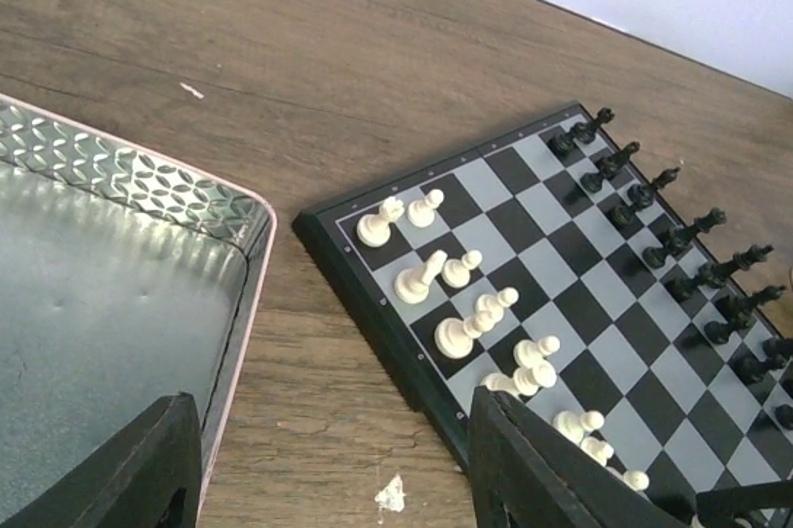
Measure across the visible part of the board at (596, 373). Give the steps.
True size ~ 22.8 cm
Edges: (424, 165), (696, 493)
Size in pixels = sqrt((696 - 424)**2 + (493 - 165)**2) = 426 px
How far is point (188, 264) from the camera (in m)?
0.27
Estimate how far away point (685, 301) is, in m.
0.37
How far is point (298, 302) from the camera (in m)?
0.28
